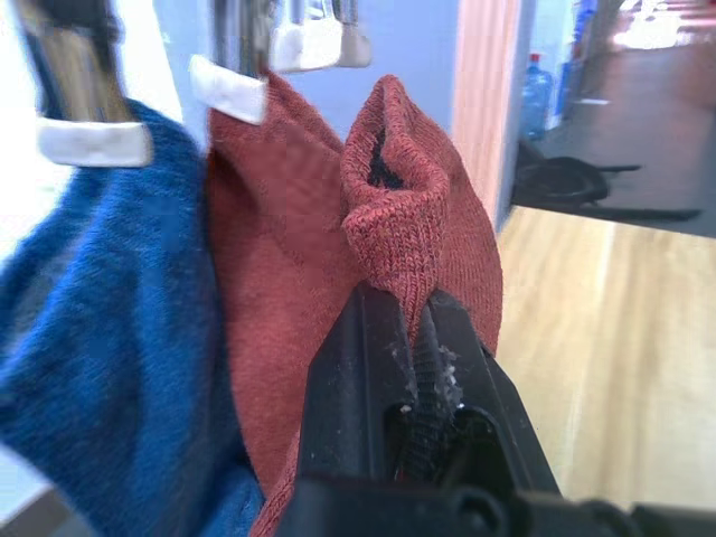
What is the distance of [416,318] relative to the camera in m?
0.079

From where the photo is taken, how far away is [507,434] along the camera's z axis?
2.40 inches

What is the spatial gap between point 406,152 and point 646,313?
31.9 cm

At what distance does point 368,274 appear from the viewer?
0.084m

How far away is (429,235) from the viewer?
0.272 feet

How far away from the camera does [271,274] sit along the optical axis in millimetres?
120

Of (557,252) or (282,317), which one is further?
(557,252)

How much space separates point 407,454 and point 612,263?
1.309 feet

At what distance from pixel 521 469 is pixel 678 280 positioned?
37.5 centimetres

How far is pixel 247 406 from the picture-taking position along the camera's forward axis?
114mm

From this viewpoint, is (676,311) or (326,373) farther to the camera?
(676,311)

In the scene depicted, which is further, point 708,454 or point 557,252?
point 557,252

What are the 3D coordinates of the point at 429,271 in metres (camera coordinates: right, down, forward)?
(0.014, 0.001, 0.081)

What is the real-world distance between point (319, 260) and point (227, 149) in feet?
0.126

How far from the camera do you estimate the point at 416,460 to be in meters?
0.063

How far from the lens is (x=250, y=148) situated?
0.116 m

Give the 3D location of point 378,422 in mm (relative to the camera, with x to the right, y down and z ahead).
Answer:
(3, 21, 61)
